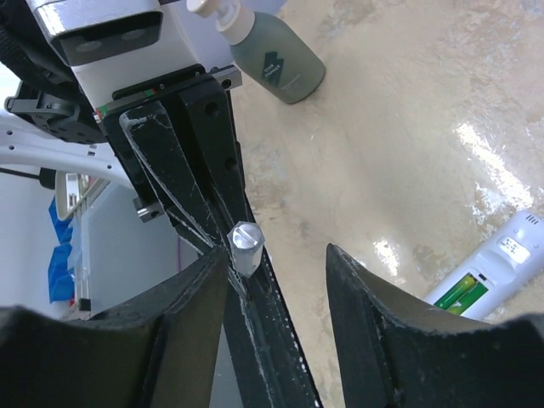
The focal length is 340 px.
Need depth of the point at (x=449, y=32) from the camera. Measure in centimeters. From where the picture was taken, the point at (x=449, y=32) is about 39 cm away.
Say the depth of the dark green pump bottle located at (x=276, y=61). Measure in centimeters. The camera is separated from the dark green pump bottle located at (x=276, y=61) by 44 cm.
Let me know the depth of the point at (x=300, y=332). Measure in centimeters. The distance from the camera to the point at (x=300, y=332) is 42 cm.
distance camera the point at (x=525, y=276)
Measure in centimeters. The estimated depth of the point at (x=525, y=276) from the camera is 28 cm.
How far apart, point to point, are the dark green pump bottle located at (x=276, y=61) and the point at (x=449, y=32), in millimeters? The distance separating the dark green pump bottle located at (x=276, y=61) and the point at (x=449, y=32) is roughly 211 mm.
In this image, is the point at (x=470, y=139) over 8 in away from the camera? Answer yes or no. Yes
